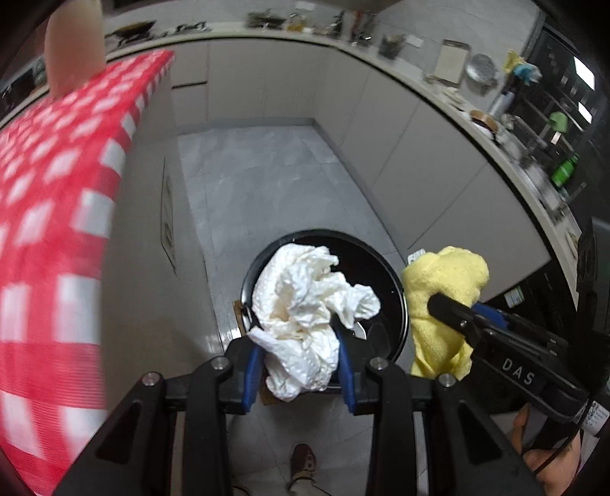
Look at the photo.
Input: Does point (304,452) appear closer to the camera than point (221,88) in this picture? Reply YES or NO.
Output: YES
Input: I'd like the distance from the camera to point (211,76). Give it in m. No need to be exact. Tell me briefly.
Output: Roughly 1.10 m from the viewpoint.
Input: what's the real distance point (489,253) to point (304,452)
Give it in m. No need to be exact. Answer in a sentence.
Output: That's roughly 1.04 m.
